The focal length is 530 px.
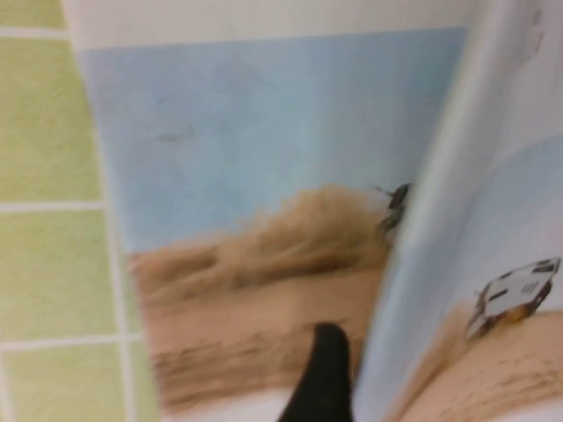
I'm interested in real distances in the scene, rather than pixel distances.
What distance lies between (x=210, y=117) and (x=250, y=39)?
28mm

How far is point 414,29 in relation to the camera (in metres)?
0.18

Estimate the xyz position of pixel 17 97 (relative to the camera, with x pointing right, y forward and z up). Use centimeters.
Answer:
(-8.0, 16.6, 3.7)

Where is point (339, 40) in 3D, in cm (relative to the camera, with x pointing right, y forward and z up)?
(2.1, 17.5, 5.8)

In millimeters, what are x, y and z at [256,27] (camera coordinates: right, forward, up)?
(-6, 168, 60)

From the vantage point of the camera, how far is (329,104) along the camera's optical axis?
0.18m

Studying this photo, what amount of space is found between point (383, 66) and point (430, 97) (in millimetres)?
25

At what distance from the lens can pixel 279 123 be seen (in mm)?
181

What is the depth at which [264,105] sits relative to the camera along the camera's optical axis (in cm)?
17.8

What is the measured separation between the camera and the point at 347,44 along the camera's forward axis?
0.18 meters

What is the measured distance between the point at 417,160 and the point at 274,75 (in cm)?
6.7

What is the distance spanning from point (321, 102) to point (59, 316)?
12.4 cm

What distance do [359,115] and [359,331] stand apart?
0.09 metres

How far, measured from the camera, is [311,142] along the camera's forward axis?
0.19 m

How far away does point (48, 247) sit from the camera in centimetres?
18.9

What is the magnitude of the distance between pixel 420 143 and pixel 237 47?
79 mm

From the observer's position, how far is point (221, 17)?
16.6 centimetres

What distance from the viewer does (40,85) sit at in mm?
165
